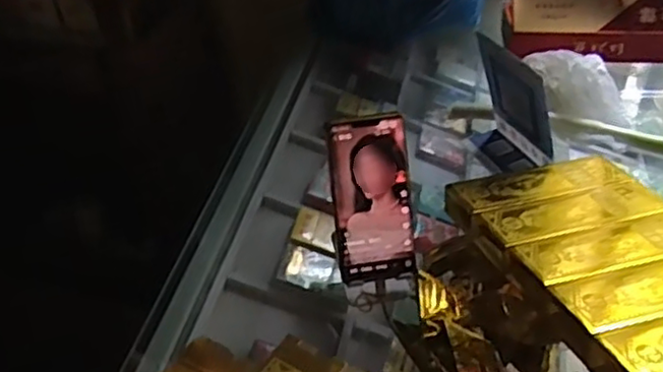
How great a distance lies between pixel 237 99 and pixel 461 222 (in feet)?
2.106

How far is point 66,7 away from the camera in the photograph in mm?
1028

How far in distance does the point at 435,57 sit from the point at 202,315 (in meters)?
0.647

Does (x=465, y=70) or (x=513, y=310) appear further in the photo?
(x=465, y=70)

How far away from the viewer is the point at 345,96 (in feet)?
3.198

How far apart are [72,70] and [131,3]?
0.207 meters

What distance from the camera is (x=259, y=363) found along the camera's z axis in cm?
60.1

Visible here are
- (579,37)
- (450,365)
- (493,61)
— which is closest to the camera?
(450,365)

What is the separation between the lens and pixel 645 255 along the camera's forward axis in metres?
0.608

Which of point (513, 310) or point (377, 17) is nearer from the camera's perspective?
point (513, 310)

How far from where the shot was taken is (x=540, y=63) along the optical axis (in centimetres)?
89.2

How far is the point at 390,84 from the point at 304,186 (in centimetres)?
26.6

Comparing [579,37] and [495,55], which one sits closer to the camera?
[495,55]

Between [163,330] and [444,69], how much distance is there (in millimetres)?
676

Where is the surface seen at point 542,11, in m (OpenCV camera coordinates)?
(0.307, -0.254, 0.985)

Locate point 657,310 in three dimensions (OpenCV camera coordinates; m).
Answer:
(0.258, 0.099, 0.537)

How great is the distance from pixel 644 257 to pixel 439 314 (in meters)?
0.189

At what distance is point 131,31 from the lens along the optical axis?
1.004 metres

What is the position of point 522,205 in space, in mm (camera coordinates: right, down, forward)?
(194, 20, 688)

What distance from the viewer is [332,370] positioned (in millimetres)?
597

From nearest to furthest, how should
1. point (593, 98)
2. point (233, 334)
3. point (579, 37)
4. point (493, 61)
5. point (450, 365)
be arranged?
point (450, 365) → point (233, 334) → point (493, 61) → point (593, 98) → point (579, 37)

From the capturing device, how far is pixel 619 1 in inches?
37.85

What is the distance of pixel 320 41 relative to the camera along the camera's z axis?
1.055m
